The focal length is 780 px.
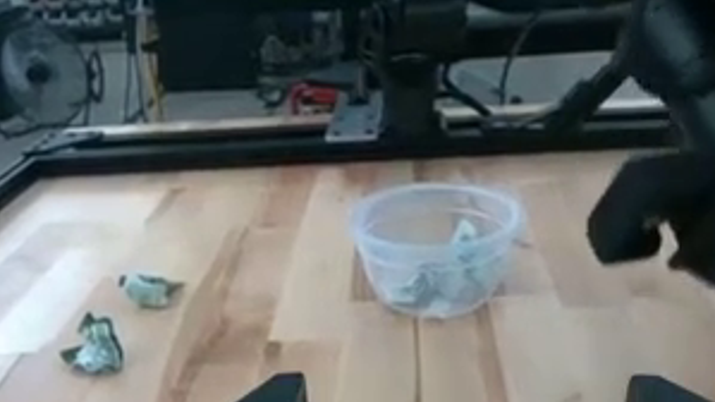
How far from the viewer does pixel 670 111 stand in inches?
15.30

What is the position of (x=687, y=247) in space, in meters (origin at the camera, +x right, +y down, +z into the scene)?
(0.160, 0.023, 0.367)

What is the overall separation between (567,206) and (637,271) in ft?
0.379

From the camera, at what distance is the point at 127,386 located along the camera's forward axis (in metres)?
0.416

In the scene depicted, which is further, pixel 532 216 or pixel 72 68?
pixel 72 68

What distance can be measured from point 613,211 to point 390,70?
405 mm

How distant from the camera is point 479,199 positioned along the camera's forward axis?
538 millimetres

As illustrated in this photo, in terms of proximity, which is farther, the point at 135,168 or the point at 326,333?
the point at 135,168

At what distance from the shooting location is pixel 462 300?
1.509 ft

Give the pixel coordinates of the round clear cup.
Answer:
(438, 250)

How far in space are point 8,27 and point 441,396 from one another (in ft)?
12.248

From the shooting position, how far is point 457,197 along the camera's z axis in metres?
0.545

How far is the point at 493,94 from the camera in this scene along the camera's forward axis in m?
0.855

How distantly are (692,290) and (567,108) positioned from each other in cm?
28.5

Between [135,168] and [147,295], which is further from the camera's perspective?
[135,168]

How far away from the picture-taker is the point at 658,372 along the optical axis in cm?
39.5

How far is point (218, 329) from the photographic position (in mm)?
467

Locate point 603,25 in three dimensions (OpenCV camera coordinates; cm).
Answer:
(33.0, -23.3, 104.2)
